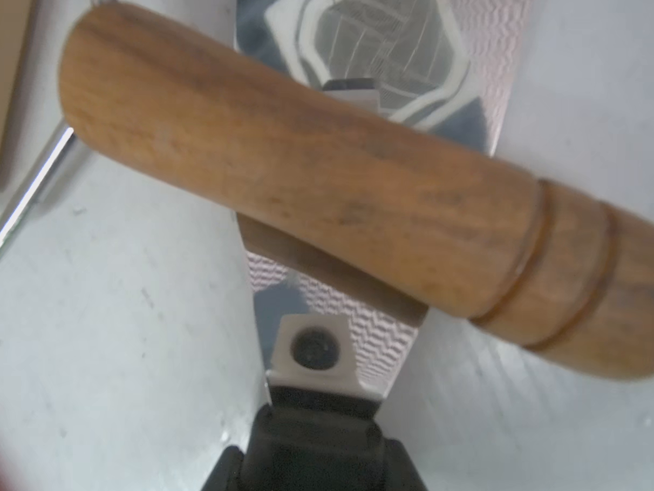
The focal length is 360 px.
Quick one: depth of the spot at (190, 195) in cm? Return JSON.
Answer: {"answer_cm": 8.9}
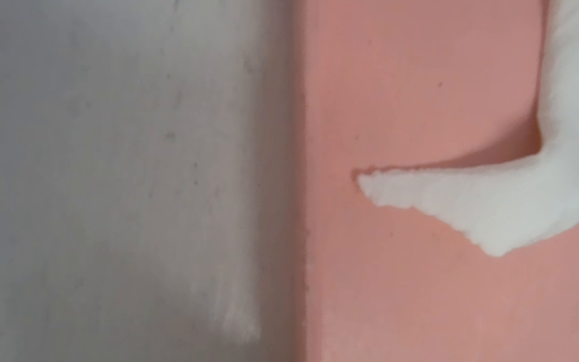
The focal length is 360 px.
Quick one: depth of the spot at (256, 172) in cm? Return JSON.
Answer: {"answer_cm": 7.9}
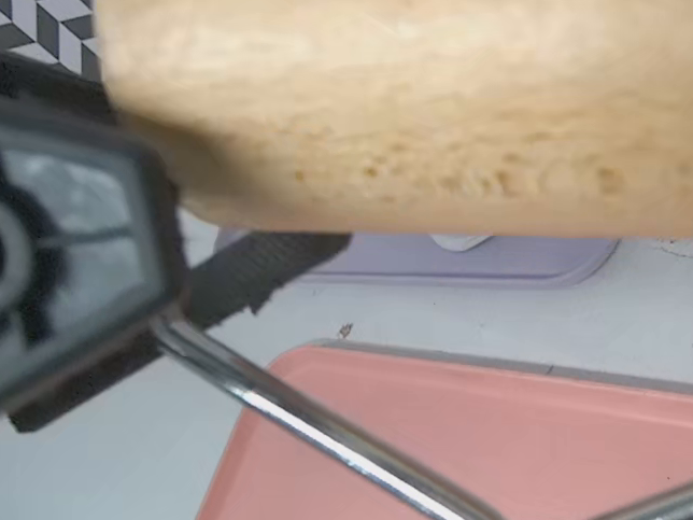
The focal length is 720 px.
Quick one: depth of the spot at (344, 81) in cm? Return JSON.
Answer: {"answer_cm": 7.0}
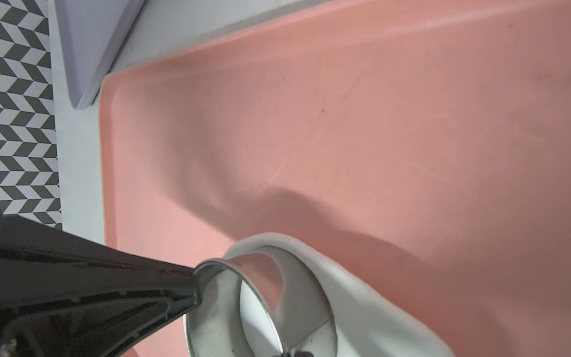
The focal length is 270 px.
Quick one: depth of the spot at (448, 111) in cm? Return JSON.
Answer: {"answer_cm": 8.8}
